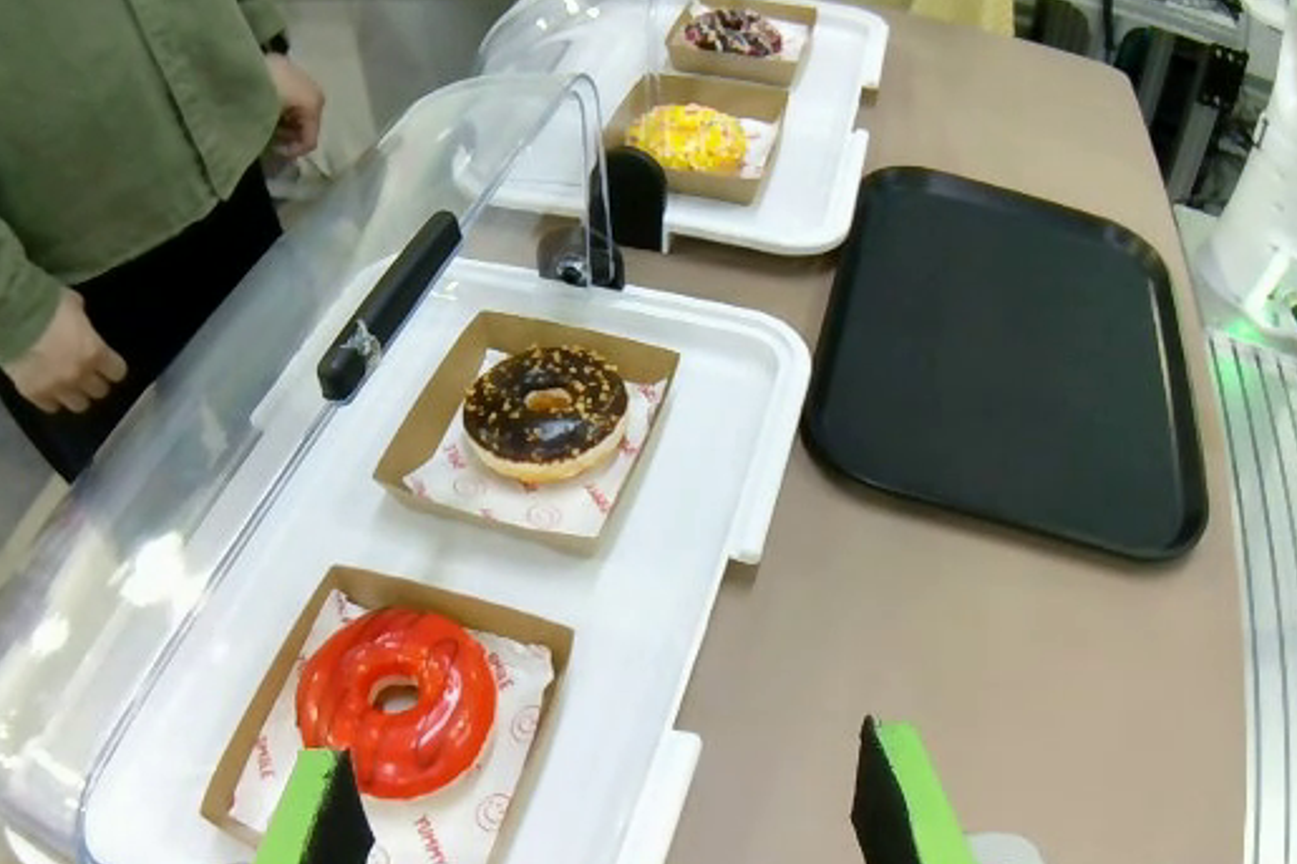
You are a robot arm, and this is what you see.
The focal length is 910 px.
The physical width of the chocolate donut near (547,411) comes out to 9.0 cm.
Between the black tray and the red donut near (414,751), the one lying at greater depth is the black tray.
